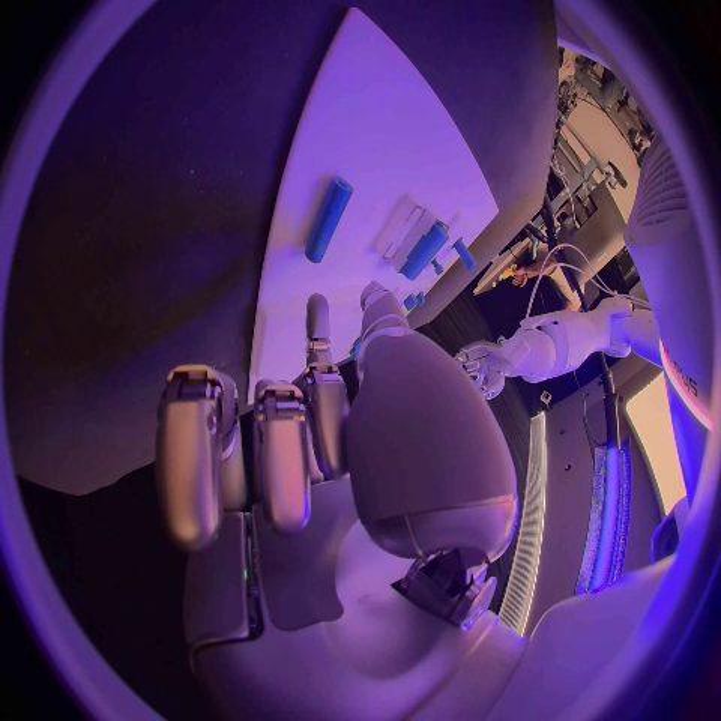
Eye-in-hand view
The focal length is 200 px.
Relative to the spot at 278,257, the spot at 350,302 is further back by 12.4 cm.
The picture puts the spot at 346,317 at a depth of 28.5 cm.
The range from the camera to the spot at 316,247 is 12.5 cm.
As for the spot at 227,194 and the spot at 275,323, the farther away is the spot at 275,323.
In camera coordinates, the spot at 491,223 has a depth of 31.2 cm.
